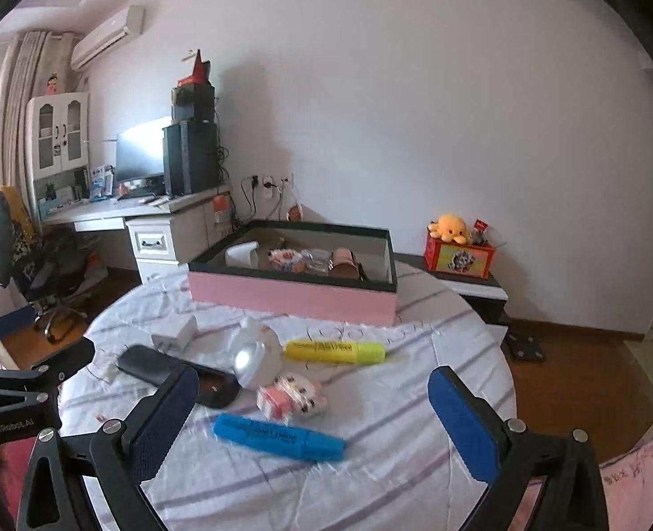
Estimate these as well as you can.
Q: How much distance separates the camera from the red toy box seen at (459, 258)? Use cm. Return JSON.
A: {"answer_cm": 119.7}
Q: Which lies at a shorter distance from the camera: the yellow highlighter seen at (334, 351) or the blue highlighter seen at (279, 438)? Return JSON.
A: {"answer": "blue highlighter"}
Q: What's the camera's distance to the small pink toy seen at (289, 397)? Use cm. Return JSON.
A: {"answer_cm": 19.8}
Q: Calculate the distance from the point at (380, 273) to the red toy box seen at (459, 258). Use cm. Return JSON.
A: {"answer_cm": 91.2}
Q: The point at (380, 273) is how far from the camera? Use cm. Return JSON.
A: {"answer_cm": 46.1}
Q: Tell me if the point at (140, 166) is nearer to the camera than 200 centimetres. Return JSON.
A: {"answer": true}
